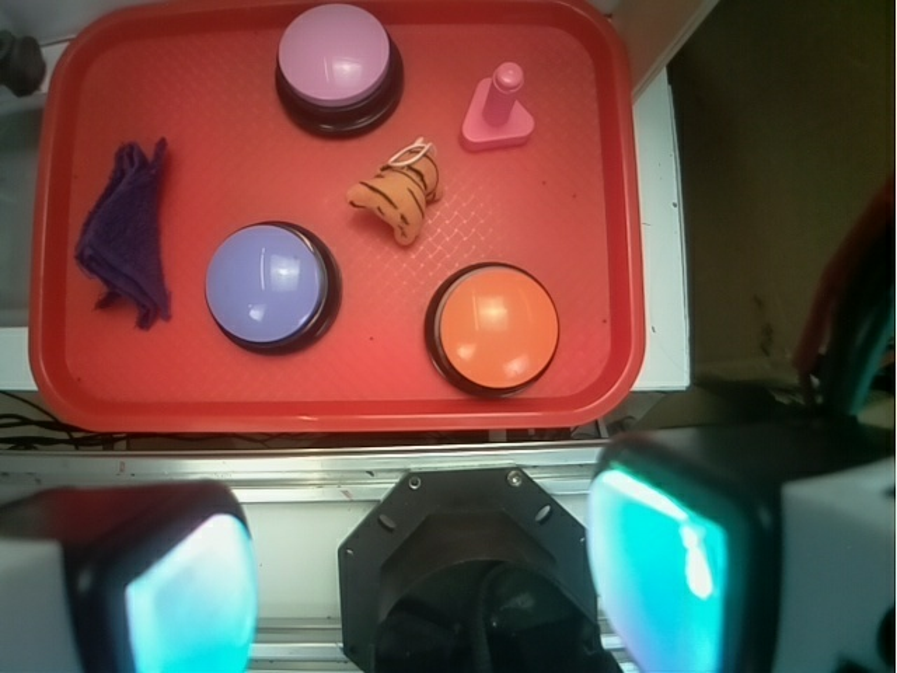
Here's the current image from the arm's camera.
Edge to edge, the purple button spans 0.07 meters.
Measured from the camera, the purple button is 0.27 meters away.
In camera coordinates, the rag has a depth of 0.28 meters.
